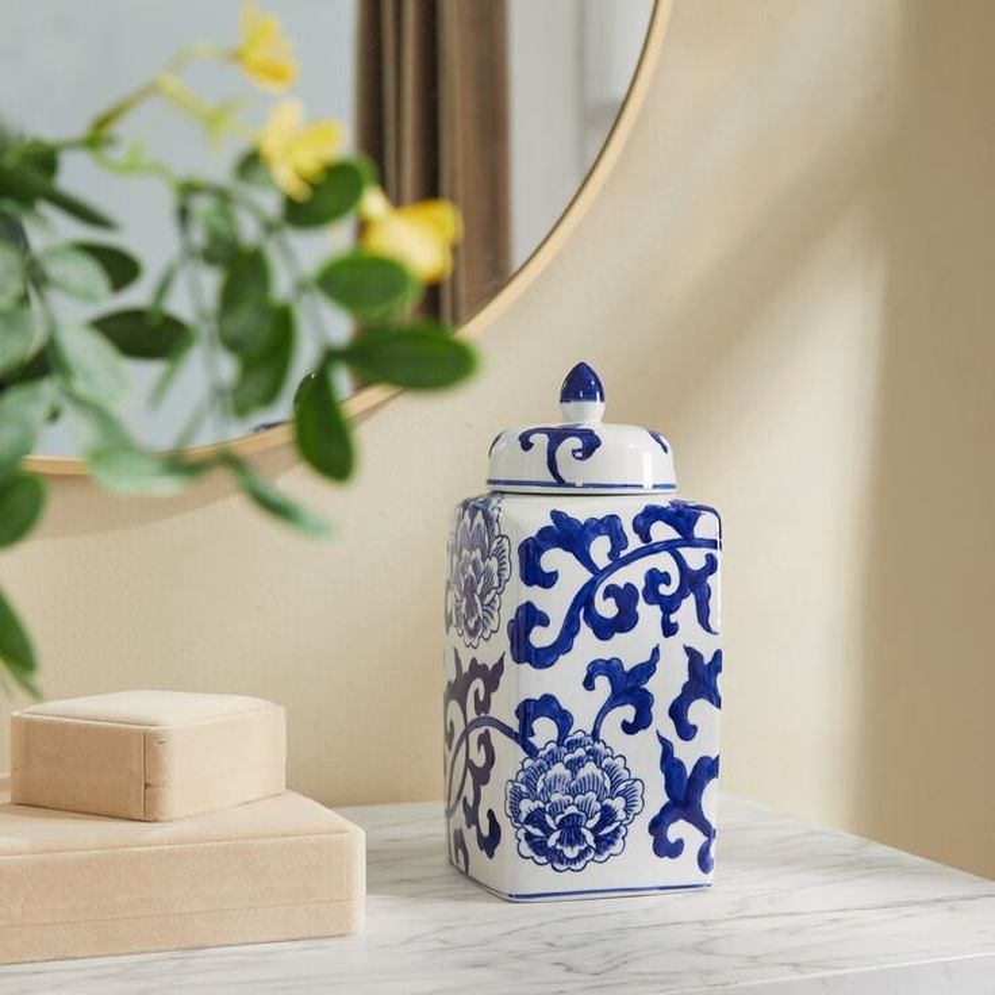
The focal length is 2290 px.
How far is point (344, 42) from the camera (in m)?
1.37
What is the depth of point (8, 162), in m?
0.76
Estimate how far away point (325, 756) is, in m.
1.44
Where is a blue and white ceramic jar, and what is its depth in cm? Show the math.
Location: (581, 664)
Edge pixels: (581, 364), (581, 895)
Size in the image = 895 - 364 = 531 px
Real size ~ 28.6 cm
Depth = focal length * real size / size in the image = 2290 * 28.6 / 531 = 123.3 cm
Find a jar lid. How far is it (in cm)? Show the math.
Location: (581, 449)
Edge pixels: (491, 449), (671, 452)
Size in the image = sqrt((671 - 491)**2 + (452 - 449)**2) = 180 px
Real size ~ 9.8 cm
Depth = focal length * real size / size in the image = 2290 * 9.8 / 180 = 124.7 cm
